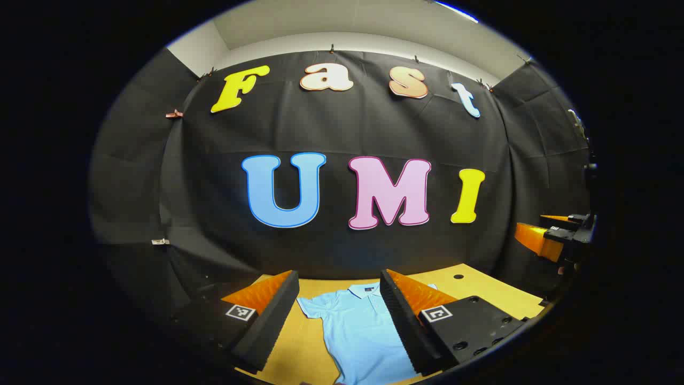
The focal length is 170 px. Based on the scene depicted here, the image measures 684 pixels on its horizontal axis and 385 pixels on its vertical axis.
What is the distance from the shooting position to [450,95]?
0.63 meters

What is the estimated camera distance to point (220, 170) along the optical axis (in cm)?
58.6

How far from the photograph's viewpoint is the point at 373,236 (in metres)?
0.68

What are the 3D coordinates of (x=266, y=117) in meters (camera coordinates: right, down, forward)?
(-0.310, -0.375, 0.595)

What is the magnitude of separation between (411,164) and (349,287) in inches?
24.97

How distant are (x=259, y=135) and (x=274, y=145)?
9.2 centimetres

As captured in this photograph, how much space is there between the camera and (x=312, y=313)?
17.95 inches

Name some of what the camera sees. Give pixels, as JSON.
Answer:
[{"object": "light blue polo shirt", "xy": [358, 331]}, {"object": "wooden table", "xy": [481, 289]}]

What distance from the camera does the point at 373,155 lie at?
0.62 meters

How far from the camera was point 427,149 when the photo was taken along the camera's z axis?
2.060ft

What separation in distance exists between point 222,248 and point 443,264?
1113mm

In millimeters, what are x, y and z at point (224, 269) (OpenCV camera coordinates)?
(-563, 399, 615)

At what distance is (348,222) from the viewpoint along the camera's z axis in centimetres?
65.3

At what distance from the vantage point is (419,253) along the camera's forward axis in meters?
0.70

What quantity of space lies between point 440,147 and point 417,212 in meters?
0.34
